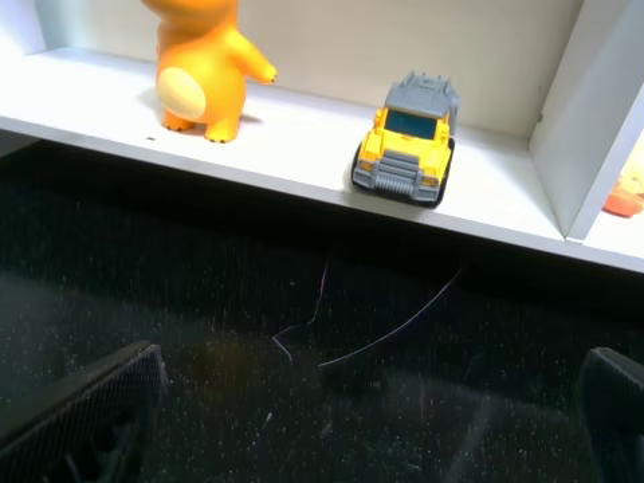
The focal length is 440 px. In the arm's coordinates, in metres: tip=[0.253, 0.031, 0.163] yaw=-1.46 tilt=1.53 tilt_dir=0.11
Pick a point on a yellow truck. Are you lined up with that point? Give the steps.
Yellow truck: at (408, 138)
Where the gripper would land if lowered straight down: below the picture
Offset right in the picture ≈ 0.024 m
Offset up in the picture ≈ 0.201 m
Picture right, in the arm's axes = (cos(yaw), sin(yaw)) = (cos(-1.46), sin(-1.46)) = (0.111, -0.994)
Picture up, in the arm's axes = (-sin(yaw), cos(yaw)) = (0.994, 0.111)
Move = offset right * picture right + offset up * picture up = 0.024 * (0.111, -0.994) + 0.201 * (0.994, 0.111) = (0.202, -0.002) m
Goal = tip + move = (0.253, 0.031) + (0.202, -0.002) = (0.455, 0.029) m
Distance to move = sqrt(0.202^2 + (-0.002)^2) = 0.202 m
Lined up (within 0.02 m)? 0.202 >= 0.02, so no
